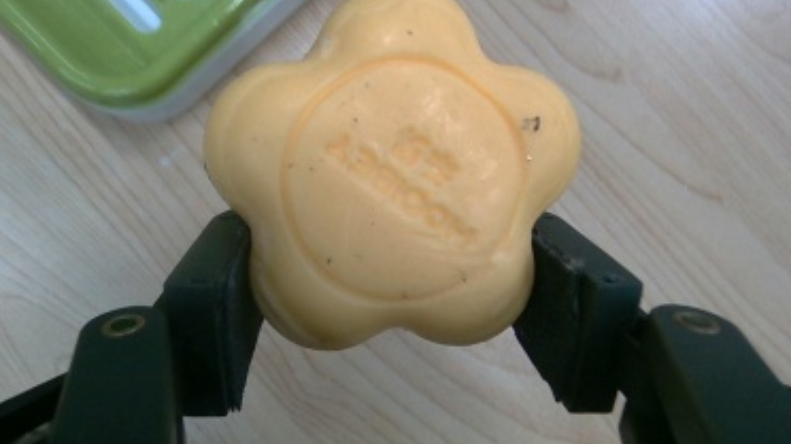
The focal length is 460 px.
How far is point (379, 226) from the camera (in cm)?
6.9
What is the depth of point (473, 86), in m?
0.069
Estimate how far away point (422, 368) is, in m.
0.173
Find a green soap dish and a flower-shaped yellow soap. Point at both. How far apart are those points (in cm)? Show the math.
Green soap dish: pixel (137, 35), depth: about 15.3 cm
Flower-shaped yellow soap: pixel (392, 145), depth: about 6.7 cm
Offset across the image: about 9.4 cm
Depth offset = 15.3 - 6.7 = 8.6 cm
Distance = sqrt(offset across the image^2 + depth offset^2) = sqrt(9.4^2 + 8.6^2) = 12.7 cm
